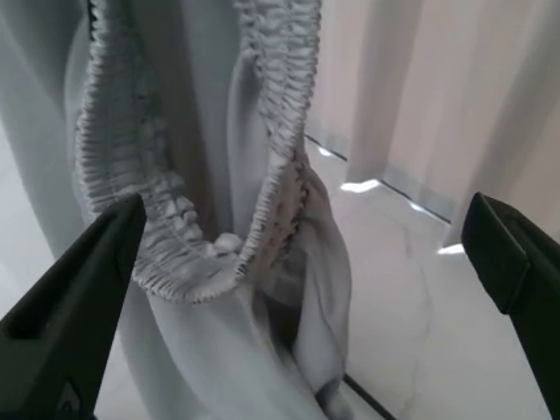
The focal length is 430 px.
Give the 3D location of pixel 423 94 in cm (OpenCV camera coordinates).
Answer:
(41.6, -33.6, 126.7)

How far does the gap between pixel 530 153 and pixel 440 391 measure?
648mm

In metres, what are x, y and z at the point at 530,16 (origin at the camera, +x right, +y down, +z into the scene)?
(0.546, -0.423, 0.949)

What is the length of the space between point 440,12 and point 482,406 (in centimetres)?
98.6

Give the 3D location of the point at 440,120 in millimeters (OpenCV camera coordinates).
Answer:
(465, -259, 1264)

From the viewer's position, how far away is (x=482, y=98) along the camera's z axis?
1127 mm

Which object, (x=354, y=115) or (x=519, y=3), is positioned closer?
(x=519, y=3)

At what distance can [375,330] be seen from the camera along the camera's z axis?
3.858ft

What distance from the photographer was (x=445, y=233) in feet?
4.608

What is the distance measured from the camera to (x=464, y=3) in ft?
3.441

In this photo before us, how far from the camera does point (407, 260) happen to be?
4.403ft

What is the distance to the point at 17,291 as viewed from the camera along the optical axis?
49.30 inches

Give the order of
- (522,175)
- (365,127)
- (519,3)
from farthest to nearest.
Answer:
(365,127), (522,175), (519,3)

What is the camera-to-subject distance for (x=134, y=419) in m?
0.995

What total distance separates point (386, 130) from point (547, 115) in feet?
1.600

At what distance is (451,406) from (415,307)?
11.02 inches

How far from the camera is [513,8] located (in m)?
0.970

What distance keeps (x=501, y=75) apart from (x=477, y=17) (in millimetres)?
150

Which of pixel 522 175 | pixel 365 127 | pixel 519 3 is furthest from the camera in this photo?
pixel 365 127

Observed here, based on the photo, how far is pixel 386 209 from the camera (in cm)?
149.1

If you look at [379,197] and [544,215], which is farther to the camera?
[379,197]

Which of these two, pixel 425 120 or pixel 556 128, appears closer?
pixel 556 128

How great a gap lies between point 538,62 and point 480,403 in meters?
0.806
